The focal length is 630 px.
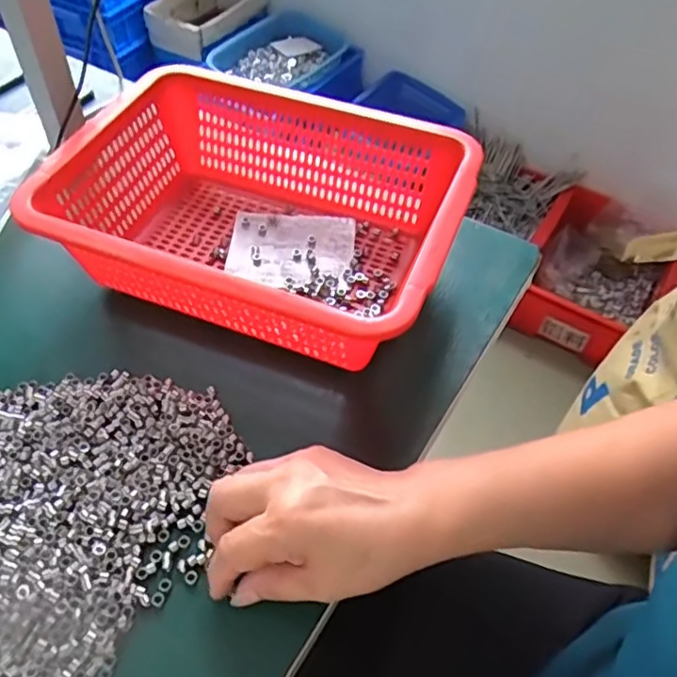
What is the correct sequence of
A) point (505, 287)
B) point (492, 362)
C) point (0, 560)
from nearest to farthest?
point (0, 560), point (505, 287), point (492, 362)

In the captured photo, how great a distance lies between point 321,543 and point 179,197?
0.396 metres

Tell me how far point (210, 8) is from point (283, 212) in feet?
5.917

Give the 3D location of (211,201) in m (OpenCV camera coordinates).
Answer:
(-0.121, -0.130, 0.592)

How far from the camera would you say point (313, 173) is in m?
0.578

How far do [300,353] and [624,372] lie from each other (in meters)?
0.779

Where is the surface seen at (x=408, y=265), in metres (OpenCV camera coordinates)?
(0.060, -0.064, 0.545)

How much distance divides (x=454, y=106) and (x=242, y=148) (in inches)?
50.80

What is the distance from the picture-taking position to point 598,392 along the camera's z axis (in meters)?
1.123

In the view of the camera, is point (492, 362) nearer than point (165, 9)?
Yes

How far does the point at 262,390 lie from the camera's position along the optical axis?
46.6 cm

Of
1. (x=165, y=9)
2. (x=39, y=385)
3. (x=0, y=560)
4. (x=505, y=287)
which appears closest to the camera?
(x=0, y=560)

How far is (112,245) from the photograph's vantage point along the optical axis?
420 mm

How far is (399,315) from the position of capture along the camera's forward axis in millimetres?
383

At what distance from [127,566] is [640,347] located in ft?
3.092

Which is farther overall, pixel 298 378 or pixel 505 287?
pixel 505 287

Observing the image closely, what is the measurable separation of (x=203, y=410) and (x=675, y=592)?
306 millimetres

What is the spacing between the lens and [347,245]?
1.830 ft

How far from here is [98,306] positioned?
1.670ft

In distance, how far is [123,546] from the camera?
38.3cm

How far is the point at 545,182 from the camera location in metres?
1.690

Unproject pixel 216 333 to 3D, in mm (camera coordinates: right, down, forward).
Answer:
(-96, -4, 489)

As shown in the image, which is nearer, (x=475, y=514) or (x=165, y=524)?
(x=475, y=514)
